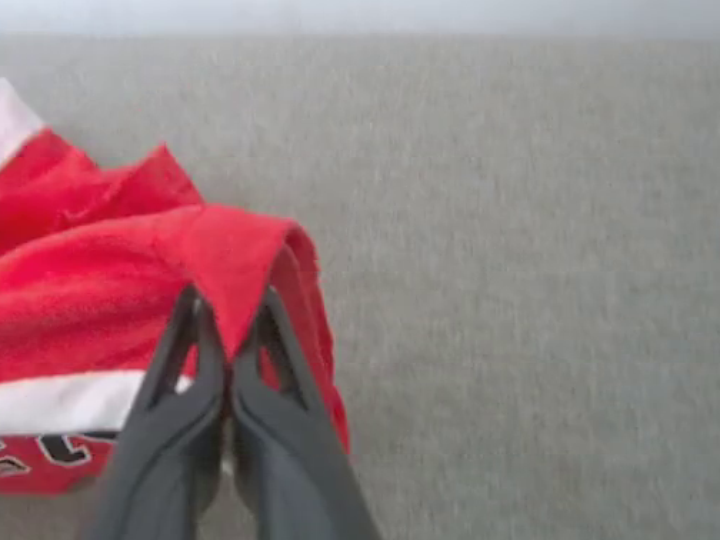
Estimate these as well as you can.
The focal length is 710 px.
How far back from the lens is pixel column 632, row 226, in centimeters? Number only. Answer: 29
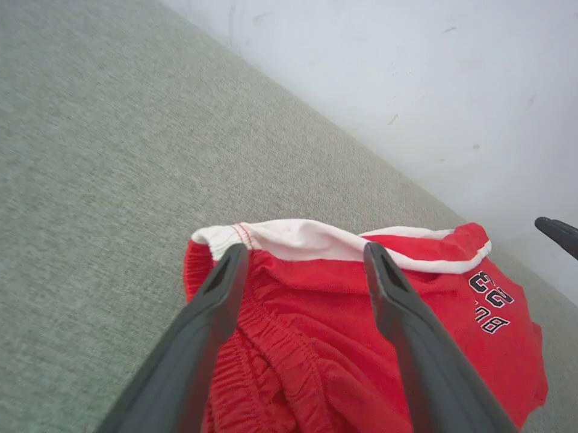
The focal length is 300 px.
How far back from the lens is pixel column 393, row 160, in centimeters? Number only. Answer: 48
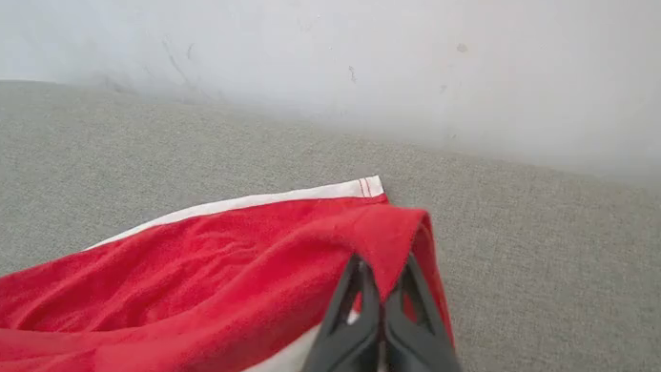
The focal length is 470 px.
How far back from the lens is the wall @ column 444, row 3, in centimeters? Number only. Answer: 43
